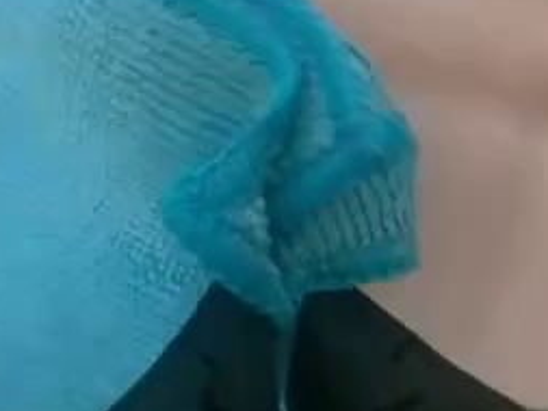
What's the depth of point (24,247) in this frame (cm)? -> 12.6
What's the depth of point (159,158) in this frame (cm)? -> 11.8
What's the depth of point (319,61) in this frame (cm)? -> 11.2
